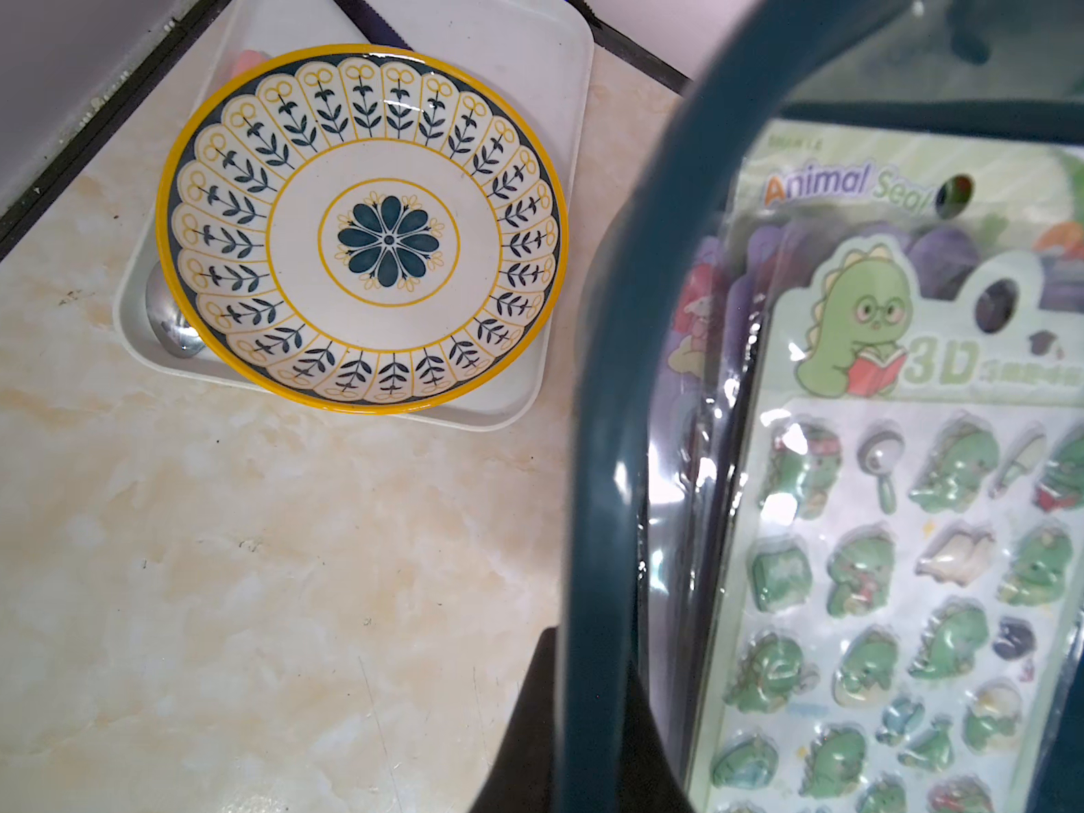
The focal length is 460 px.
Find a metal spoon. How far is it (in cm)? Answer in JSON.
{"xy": [161, 310], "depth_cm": 24.0}
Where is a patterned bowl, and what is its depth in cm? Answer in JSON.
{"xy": [362, 203], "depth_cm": 27.1}
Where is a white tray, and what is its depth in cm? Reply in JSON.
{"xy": [522, 44], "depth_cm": 33.1}
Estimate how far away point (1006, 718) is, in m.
0.114
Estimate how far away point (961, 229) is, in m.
0.093
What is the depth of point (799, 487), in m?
0.097
